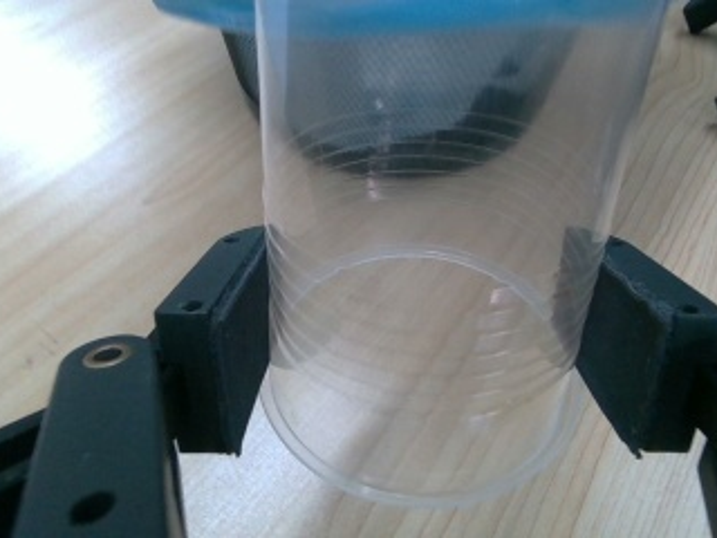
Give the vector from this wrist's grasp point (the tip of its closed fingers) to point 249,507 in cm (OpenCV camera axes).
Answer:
(-5.5, 8.4, 6.6)

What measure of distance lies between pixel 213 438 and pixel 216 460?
0.116m

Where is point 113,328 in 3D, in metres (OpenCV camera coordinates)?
(-0.104, 0.025, 0.212)

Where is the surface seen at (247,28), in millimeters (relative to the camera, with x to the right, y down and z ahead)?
(-36, -80, 163)

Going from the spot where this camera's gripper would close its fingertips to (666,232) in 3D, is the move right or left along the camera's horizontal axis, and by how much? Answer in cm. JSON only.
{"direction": "right", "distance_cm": 14.3}

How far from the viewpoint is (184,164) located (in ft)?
0.856

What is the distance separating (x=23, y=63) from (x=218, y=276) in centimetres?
30.5

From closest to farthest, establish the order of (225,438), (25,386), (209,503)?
(225,438) < (209,503) < (25,386)

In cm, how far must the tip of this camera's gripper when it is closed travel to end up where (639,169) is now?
21.7

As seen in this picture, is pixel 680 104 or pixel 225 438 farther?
pixel 680 104

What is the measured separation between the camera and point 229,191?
25.2cm

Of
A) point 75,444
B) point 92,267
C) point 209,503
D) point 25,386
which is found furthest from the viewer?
point 92,267

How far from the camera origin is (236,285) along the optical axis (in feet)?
0.280

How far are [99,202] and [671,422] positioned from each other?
0.834 feet

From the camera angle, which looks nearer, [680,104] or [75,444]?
[75,444]

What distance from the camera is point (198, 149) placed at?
267 mm

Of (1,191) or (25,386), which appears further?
(1,191)

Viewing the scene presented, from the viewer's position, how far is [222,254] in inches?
3.71

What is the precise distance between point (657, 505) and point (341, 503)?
0.388 feet

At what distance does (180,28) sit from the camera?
32.3cm

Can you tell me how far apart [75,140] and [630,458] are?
0.308m

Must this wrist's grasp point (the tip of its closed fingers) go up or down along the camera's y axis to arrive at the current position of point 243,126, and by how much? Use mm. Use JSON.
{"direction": "up", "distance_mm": 82}

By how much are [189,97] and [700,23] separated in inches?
13.77

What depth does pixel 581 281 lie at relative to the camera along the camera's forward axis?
0.283 feet

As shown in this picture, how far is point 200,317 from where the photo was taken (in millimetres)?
75

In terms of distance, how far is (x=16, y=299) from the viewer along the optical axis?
0.721 ft

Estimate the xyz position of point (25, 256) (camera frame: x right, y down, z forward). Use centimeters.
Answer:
(-15.2, -0.6, 23.1)
